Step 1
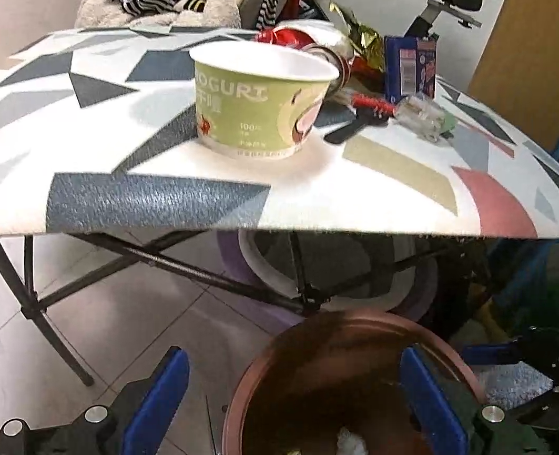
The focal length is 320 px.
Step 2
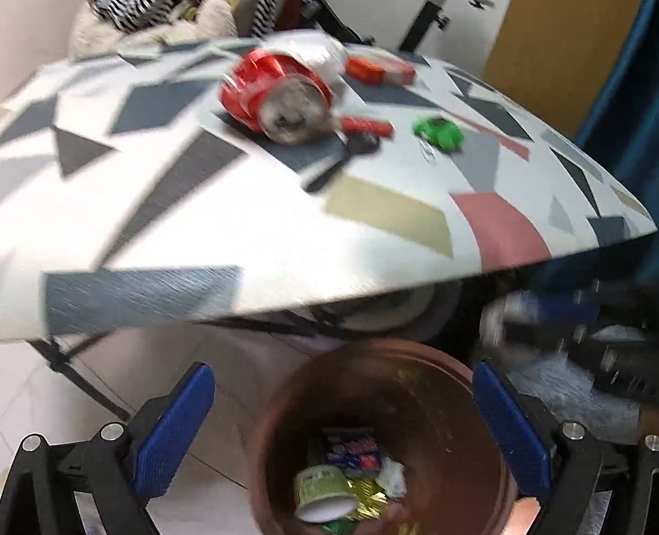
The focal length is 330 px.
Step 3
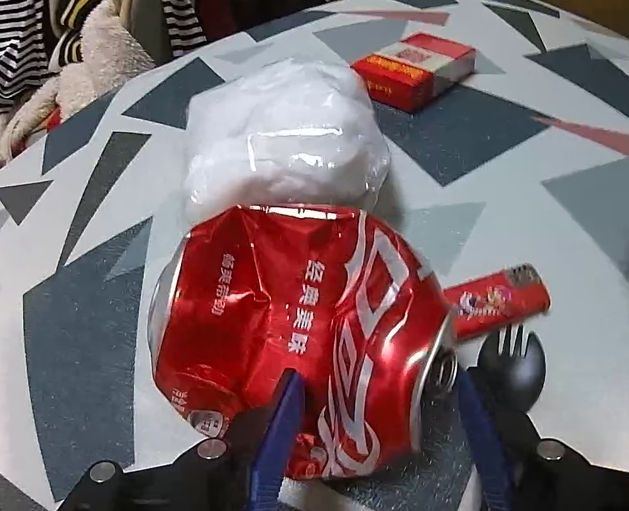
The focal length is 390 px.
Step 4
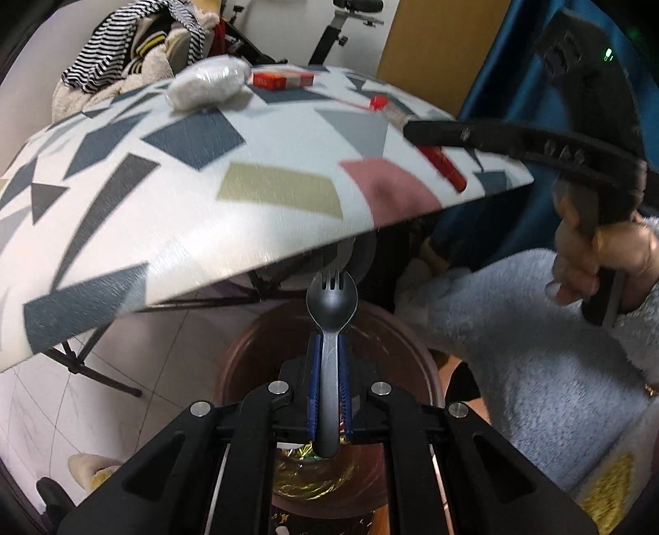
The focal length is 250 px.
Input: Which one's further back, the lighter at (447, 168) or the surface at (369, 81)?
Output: The surface at (369, 81)
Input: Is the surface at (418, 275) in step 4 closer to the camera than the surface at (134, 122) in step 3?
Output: No
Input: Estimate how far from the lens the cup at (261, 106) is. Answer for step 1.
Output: 15.3cm
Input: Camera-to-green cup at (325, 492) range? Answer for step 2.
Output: 35.2cm
